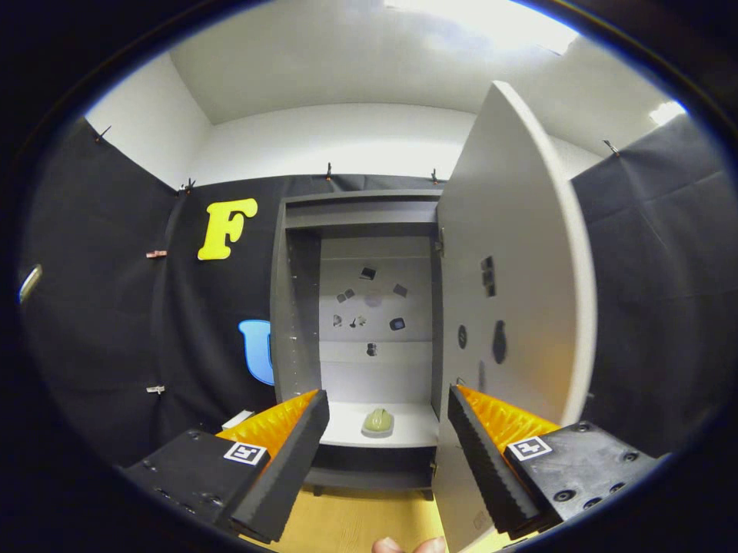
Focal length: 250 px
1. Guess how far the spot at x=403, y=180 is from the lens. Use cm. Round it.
I'd estimate 108cm.
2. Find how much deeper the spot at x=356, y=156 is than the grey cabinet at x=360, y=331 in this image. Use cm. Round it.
41cm behind.
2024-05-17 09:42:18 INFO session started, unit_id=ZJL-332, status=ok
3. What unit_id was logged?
The logged unit_id is ZJL-332.
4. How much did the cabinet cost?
Can't tell from the photo.
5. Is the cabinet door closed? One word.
No
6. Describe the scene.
A two-jawed gripper with orange inner surfaces faces a grey cabinet whose door stands open, with a rounded greenish object on a white shelf inside. Black fabric covers the surrounding walls, with a yellow letter F and a blue U-shaped letter on the left. Bright lights shine from the ceiling, and fingertips show at the bottom edge.
